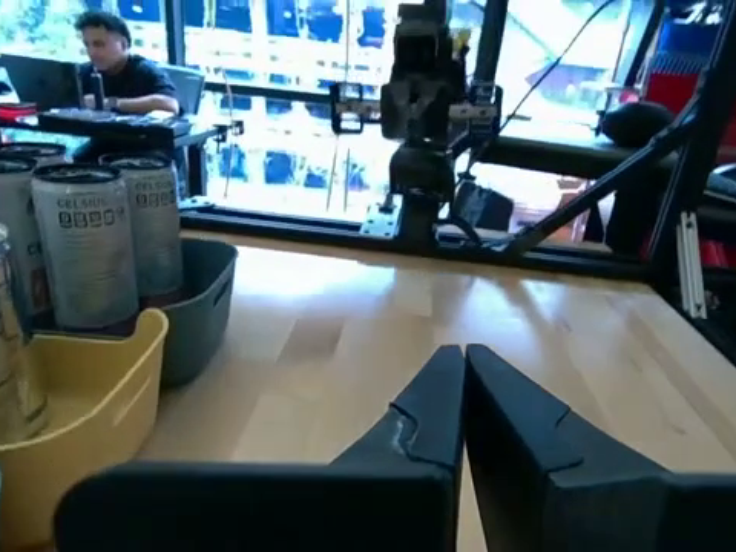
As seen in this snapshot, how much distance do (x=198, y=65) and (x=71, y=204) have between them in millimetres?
2782

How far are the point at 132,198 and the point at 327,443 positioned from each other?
0.243 meters

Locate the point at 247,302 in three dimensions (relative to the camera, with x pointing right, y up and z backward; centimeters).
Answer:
(-12.4, -2.8, -52.3)

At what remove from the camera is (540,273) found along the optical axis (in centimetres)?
67.0

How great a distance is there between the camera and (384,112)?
50.7cm

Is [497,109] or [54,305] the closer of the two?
[54,305]

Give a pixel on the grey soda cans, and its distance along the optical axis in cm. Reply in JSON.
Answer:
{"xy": [83, 247], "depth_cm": 36.9}

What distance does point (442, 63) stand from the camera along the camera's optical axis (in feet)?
1.695

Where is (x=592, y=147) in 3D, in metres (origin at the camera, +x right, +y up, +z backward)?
(0.401, 0.228, -0.859)

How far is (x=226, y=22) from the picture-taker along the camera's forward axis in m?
2.677

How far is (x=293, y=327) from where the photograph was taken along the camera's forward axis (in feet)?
1.596

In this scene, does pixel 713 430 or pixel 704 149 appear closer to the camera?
pixel 713 430

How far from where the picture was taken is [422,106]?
490 millimetres

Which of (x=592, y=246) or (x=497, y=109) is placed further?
(x=592, y=246)

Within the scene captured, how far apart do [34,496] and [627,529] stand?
29.0 cm

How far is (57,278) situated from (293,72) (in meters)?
2.585

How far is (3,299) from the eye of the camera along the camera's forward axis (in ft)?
0.953

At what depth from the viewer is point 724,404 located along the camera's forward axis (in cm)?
42.0
